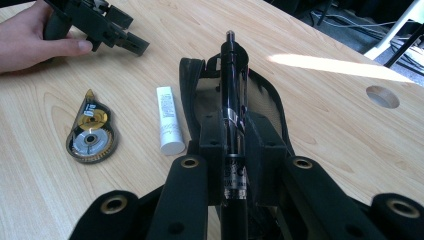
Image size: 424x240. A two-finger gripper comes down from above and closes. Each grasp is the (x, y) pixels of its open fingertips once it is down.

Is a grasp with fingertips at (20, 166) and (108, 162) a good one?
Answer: No

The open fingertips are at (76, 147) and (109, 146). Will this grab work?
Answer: No

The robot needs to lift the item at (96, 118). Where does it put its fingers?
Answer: [[69, 124], [128, 125]]

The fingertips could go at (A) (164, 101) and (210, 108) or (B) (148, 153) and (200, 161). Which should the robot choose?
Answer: A

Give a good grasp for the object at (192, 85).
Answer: [[169, 95], [207, 100]]

